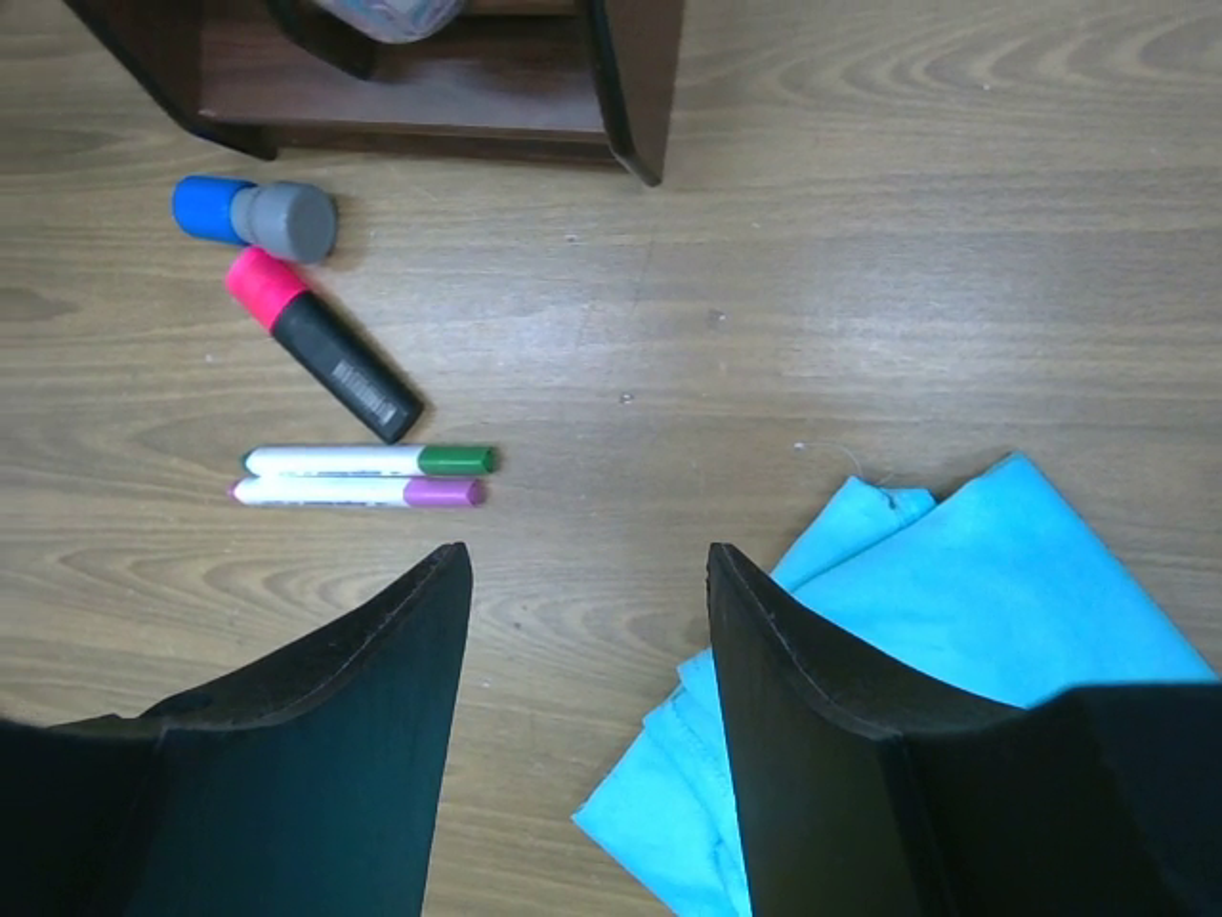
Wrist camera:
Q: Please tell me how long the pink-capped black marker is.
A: Roughly 10.7cm.
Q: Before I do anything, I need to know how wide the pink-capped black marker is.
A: Roughly 2.5cm.
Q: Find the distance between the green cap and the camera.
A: Roughly 31.5cm.
